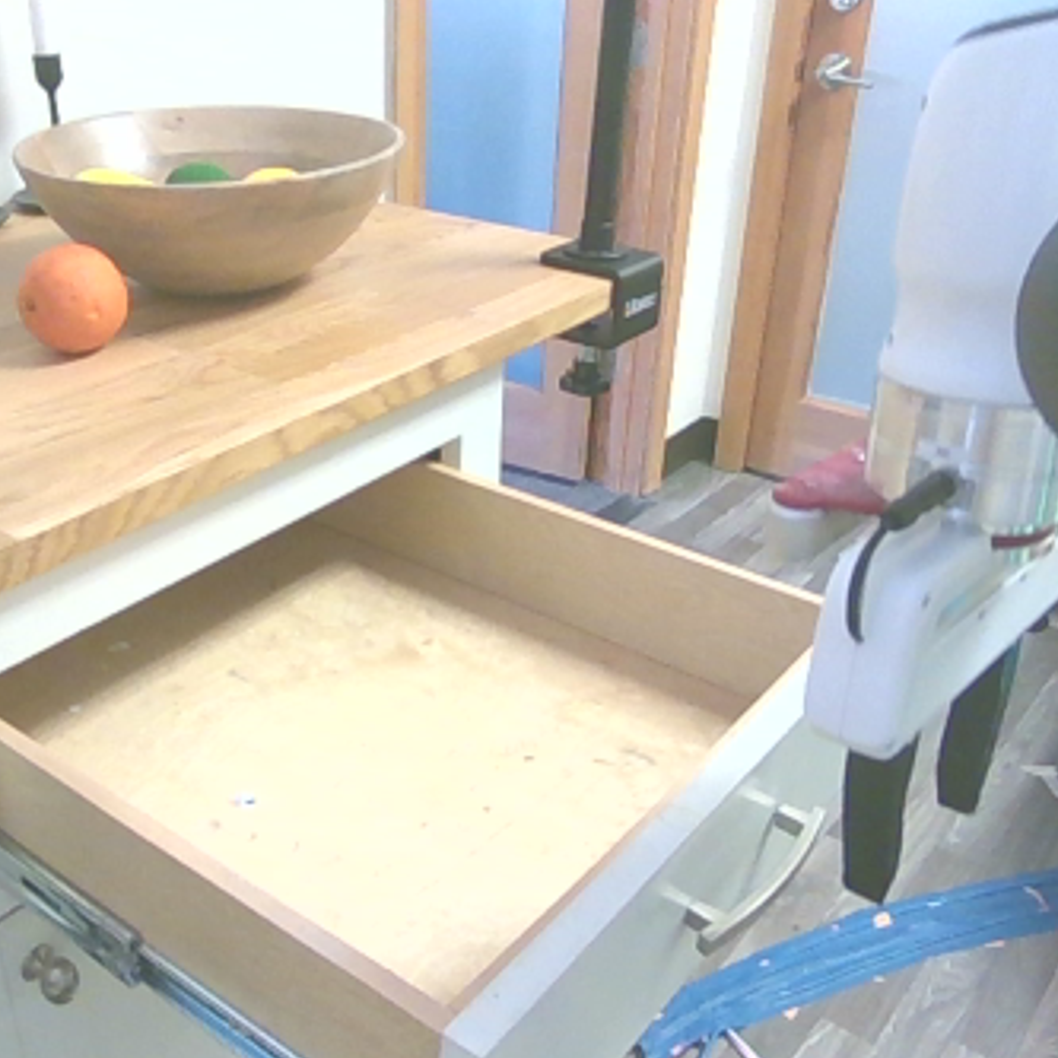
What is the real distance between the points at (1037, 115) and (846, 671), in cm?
19.5
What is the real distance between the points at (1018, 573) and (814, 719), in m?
0.117
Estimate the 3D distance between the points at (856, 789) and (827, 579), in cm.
11.0
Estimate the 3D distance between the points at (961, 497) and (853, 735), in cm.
9.6
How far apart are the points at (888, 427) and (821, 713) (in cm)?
11.3
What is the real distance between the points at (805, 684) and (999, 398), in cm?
12.2
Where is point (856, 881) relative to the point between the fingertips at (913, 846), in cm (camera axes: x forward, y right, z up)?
-3.0, -3.8, -0.8
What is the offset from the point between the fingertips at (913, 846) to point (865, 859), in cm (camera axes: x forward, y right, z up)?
-3.9, -3.7, 0.4
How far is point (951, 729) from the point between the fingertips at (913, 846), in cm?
5.8
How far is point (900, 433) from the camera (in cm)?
46.6
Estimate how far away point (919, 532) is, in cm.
44.8
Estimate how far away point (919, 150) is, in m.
0.441
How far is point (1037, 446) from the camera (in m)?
0.439
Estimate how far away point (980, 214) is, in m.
0.422
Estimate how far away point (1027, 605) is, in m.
0.519
